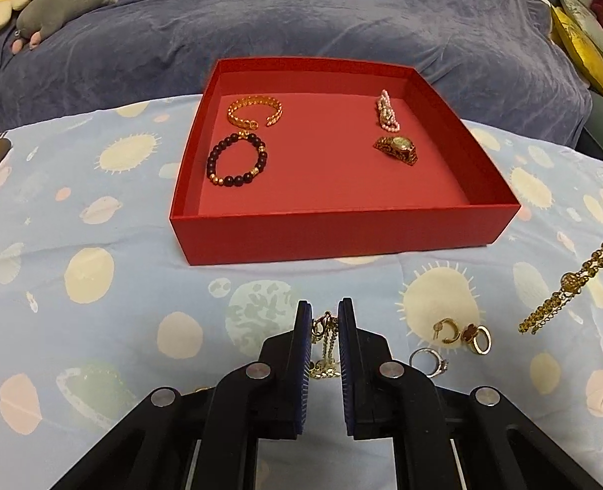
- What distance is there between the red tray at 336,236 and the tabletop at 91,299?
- I get 17.4 centimetres.
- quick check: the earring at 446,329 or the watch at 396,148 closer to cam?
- The earring is closest.
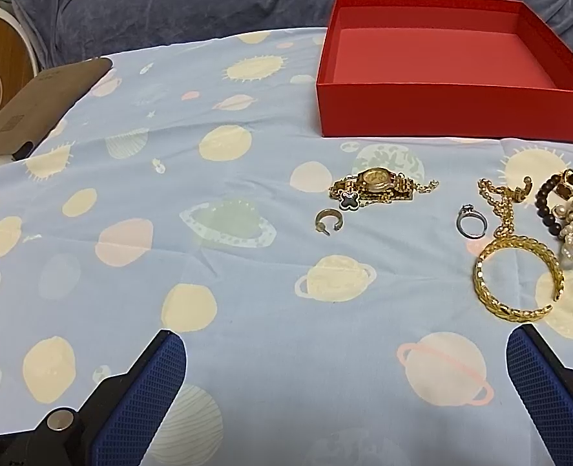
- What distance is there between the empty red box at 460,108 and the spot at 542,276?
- I get 14.2 centimetres.
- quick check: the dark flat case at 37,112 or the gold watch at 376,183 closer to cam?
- The gold watch is closest.
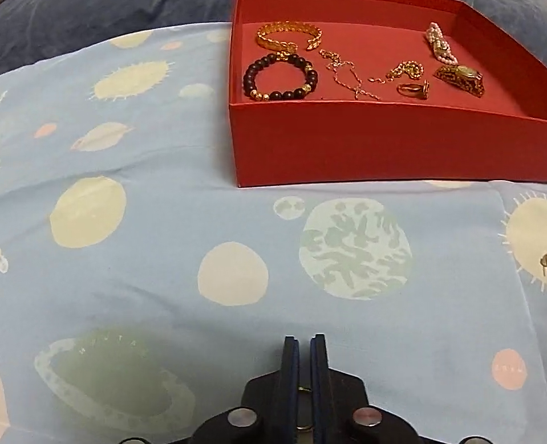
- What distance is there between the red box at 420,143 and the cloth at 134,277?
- I get 14.6 centimetres.
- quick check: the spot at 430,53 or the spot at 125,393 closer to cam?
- The spot at 125,393 is closest.
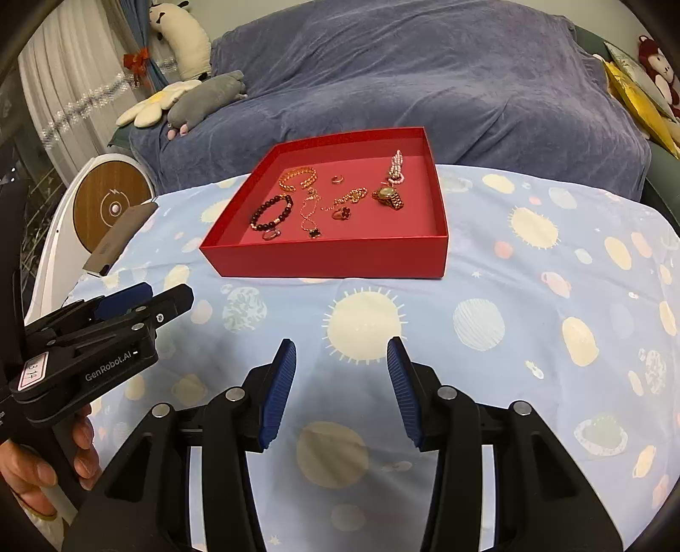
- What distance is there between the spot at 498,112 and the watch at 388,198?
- I get 62.1 centimetres.
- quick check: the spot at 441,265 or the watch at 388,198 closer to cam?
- The spot at 441,265 is closest.
